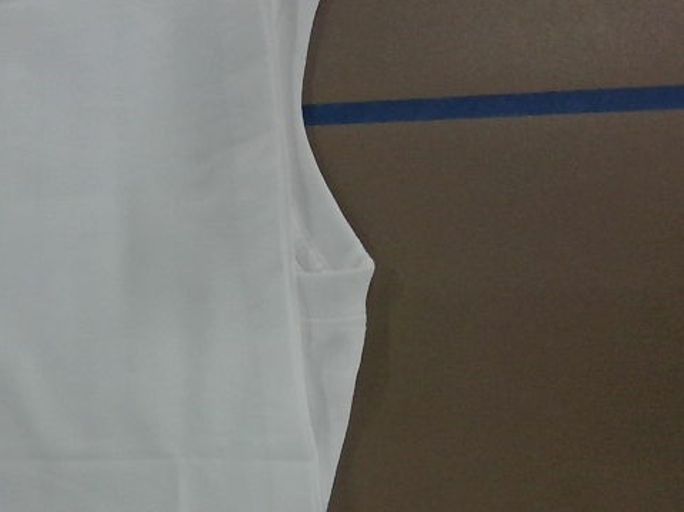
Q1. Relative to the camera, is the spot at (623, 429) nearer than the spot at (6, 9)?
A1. Yes.

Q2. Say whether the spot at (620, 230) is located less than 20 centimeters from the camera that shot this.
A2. No.

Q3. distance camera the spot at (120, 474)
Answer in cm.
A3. 29.8 centimeters.

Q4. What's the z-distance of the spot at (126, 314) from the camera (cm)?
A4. 30.4 centimeters.

